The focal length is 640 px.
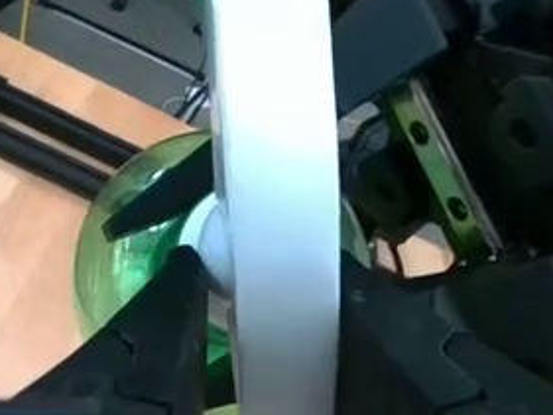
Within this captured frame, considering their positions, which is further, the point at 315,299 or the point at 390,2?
the point at 390,2

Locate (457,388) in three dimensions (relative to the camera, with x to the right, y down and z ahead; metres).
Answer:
(0.017, 0.017, 0.065)

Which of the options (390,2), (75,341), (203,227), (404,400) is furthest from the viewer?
(75,341)

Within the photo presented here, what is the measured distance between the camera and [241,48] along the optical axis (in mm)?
81

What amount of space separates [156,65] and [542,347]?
2.372 metres

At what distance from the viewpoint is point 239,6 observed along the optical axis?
0.081 m

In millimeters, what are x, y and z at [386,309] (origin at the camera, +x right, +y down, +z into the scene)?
(14, 13, 84)

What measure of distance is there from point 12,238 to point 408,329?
1.423ft

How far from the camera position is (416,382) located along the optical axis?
68 mm

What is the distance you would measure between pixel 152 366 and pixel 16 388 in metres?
0.362

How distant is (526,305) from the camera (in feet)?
0.458

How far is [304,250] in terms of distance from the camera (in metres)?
0.085

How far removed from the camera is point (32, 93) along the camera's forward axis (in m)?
0.587

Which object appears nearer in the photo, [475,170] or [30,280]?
[475,170]

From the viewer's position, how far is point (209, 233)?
10.3 cm

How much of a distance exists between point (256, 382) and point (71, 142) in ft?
1.644

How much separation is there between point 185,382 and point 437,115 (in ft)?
0.341

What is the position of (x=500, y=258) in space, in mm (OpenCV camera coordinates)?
(48, 11, 147)

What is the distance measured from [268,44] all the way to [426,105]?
8.0 cm

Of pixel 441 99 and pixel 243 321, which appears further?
pixel 441 99

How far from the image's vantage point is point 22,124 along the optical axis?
0.544 meters

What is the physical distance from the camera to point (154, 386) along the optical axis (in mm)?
61

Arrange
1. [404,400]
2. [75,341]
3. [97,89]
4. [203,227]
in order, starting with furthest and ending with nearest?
[97,89], [75,341], [203,227], [404,400]
